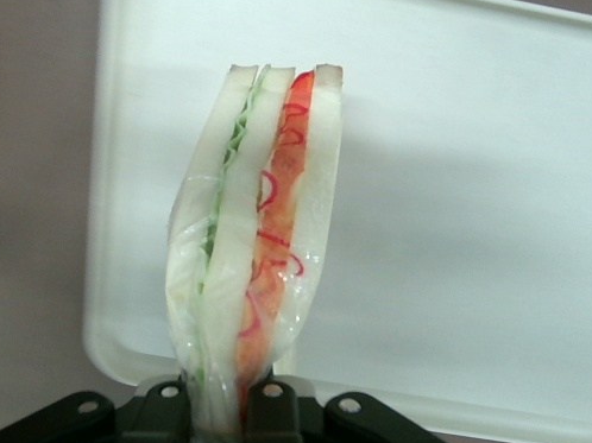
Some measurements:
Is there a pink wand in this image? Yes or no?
No.
